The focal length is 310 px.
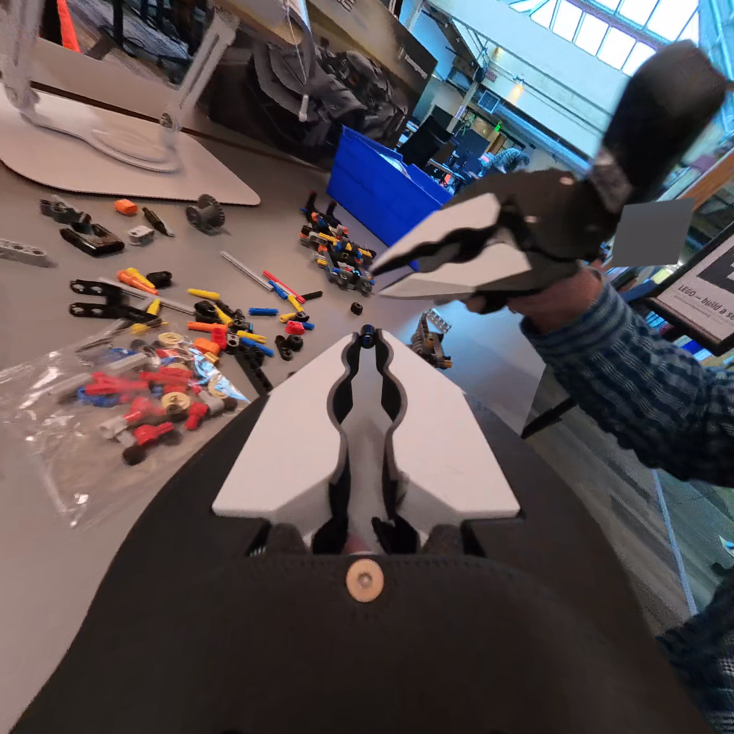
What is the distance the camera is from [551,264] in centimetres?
21.0

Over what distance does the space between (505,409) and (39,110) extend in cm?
53.6

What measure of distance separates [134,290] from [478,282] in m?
0.23

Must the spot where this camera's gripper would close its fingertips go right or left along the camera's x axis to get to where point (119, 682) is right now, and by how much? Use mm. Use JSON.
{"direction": "left", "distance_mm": 32}

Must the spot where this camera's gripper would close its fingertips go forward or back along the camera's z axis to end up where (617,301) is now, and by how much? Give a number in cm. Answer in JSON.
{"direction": "forward", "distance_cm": 12.7}

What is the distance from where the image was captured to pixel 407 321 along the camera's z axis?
1.243 feet

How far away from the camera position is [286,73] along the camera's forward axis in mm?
512

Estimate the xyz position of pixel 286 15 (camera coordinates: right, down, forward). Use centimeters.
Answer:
(-7.8, -34.2, 29.9)

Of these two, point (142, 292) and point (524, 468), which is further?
point (142, 292)

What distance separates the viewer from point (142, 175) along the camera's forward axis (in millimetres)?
293

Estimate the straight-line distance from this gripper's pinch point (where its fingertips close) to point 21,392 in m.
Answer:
0.15

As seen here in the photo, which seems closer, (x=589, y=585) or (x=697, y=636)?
(x=589, y=585)

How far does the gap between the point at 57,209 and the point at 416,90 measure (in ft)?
2.29

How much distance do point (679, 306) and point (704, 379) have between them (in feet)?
1.60

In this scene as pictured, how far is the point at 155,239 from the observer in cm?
24.9

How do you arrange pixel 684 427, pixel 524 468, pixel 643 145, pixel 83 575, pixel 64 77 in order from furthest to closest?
pixel 64 77 → pixel 684 427 → pixel 643 145 → pixel 83 575 → pixel 524 468

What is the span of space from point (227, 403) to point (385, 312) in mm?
230

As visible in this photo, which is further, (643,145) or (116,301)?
(116,301)

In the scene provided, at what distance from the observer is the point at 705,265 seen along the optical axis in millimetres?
633

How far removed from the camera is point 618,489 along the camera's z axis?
200.2 centimetres

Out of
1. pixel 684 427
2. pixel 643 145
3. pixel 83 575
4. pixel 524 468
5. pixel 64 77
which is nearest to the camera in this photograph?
pixel 524 468

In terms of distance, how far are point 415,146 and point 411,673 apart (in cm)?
269.4

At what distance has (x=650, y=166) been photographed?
0.16 metres

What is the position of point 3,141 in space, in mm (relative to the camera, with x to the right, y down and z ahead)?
(-272, -168, 230)

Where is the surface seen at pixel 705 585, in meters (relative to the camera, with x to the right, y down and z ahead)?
(1.921, 1.244, 1.750)

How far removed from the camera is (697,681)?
19.0cm

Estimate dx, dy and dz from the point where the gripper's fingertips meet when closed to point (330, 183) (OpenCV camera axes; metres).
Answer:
(-0.065, -0.312, 0.398)
